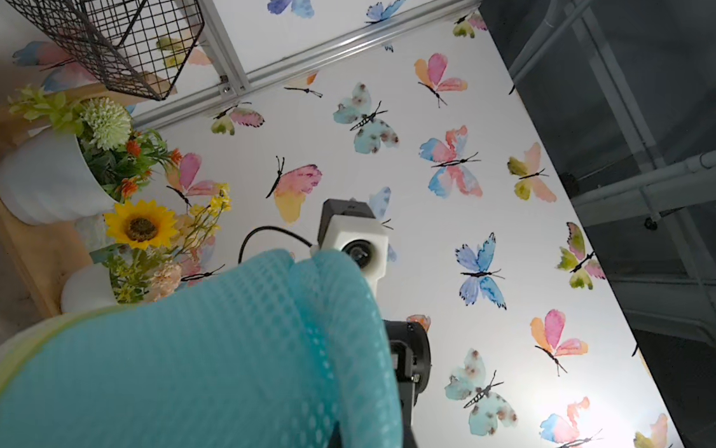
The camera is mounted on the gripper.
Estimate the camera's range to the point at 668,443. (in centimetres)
84.3 cm
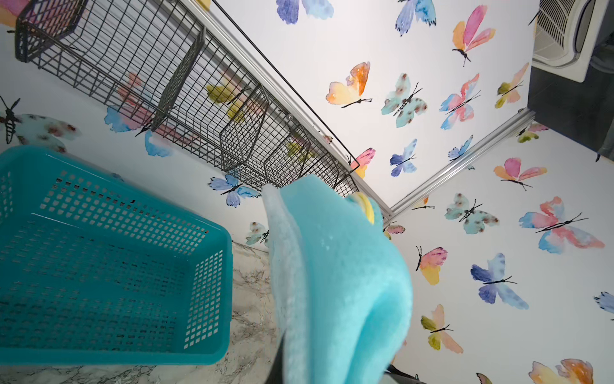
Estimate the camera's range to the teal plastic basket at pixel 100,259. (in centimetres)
38.3 cm
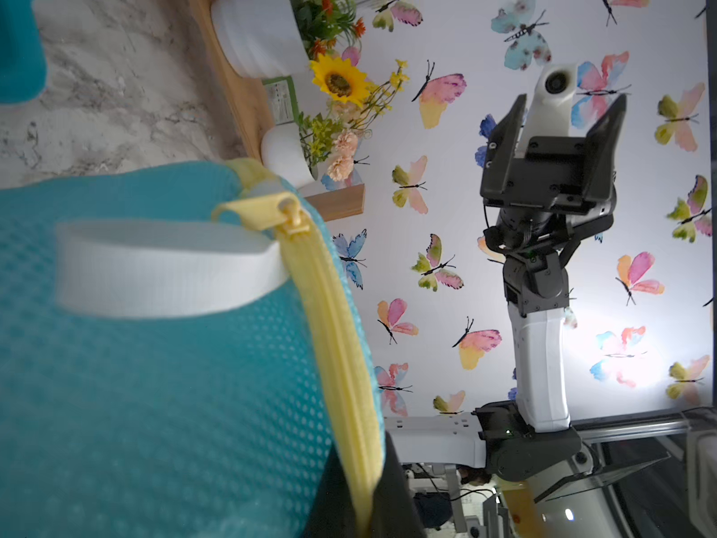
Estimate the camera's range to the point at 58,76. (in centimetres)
28.5 cm
